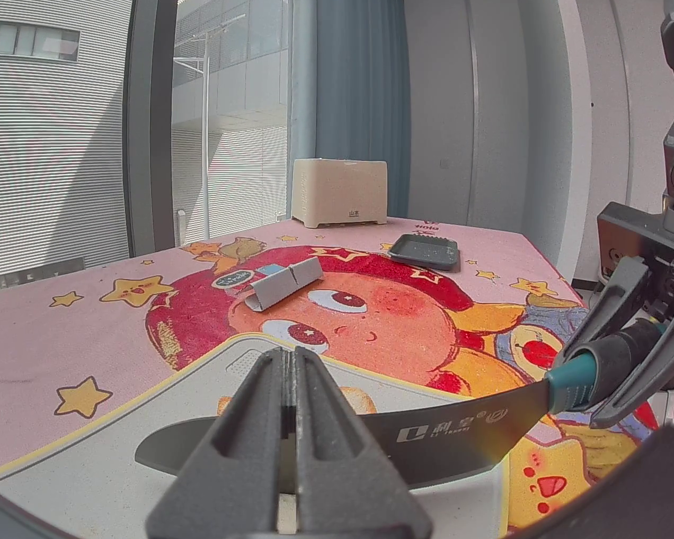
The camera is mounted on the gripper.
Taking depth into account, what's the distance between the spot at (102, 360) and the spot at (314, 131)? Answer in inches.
roughly 39.1 inches
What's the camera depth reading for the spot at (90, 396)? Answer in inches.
roughly 5.0 inches
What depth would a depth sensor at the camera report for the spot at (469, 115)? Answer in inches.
roughly 87.1 inches
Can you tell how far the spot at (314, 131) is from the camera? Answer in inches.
roughly 37.4 inches
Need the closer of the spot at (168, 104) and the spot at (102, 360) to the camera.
the spot at (102, 360)
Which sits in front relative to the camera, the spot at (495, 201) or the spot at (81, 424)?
the spot at (81, 424)
